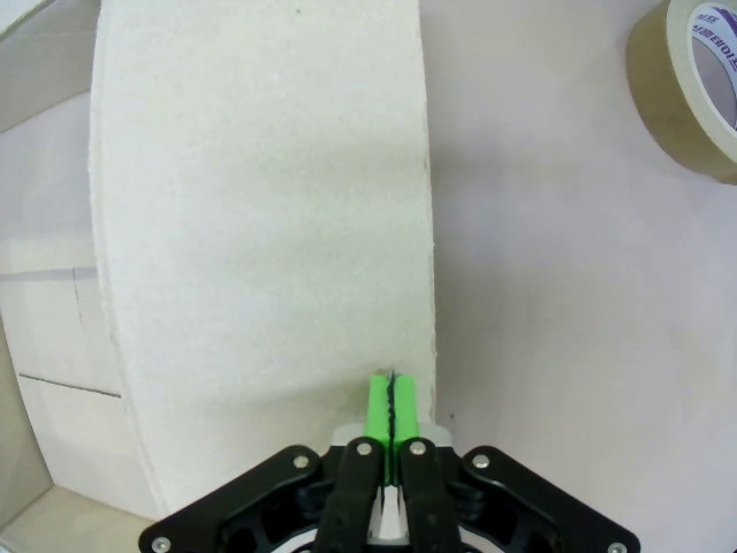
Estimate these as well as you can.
(1) How far off is the roll at pixel [691, 91] from whoever took this picture?
Solution: Approx. 13.7 centimeters.
(2) How far apart, point to point, are point [428, 472] and point [441, 19]?
Solution: Approx. 21.5 centimeters.
(3) Report the depth value at point [480, 267].
Solution: Approx. 21.2 centimeters.
(4) Compute the norm of the vector from point [453, 195] to point [480, 267].
Solution: Approx. 4.1 centimeters.
(5) nearer the camera? point [554, 212] or point [428, 472]
Solution: Point [428, 472].
